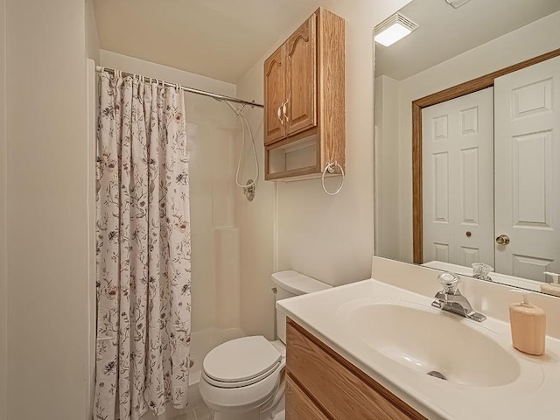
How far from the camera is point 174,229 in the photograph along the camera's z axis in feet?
4.92

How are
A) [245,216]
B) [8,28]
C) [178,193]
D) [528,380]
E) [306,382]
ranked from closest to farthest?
[528,380], [306,382], [8,28], [178,193], [245,216]

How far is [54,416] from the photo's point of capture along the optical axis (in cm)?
104

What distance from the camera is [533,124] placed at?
2.35 ft

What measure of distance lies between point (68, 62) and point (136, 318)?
126 centimetres

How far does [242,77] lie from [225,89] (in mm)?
216

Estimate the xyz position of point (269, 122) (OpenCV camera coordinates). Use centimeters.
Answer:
(-6, -51, 149)

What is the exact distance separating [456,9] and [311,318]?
1.15 m

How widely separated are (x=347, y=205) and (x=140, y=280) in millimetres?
1194

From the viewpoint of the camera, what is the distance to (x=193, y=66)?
207 centimetres

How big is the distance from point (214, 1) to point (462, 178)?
1.50 meters

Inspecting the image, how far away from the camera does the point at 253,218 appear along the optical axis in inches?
82.7

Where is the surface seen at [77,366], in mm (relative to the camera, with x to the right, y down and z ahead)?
(-856, 660, 1079)

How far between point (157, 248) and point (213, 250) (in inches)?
34.0

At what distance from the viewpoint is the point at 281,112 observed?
137 centimetres

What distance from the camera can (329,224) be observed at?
4.55ft

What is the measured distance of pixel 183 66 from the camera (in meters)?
2.06

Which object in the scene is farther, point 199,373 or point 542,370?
point 199,373

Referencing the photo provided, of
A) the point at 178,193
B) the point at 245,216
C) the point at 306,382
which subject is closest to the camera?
the point at 306,382

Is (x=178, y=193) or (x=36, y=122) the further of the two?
(x=178, y=193)

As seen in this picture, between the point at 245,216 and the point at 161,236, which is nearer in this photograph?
the point at 161,236

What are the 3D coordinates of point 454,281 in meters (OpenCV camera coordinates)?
(0.54, 0.22, 0.79)

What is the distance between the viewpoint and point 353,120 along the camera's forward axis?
4.05 ft
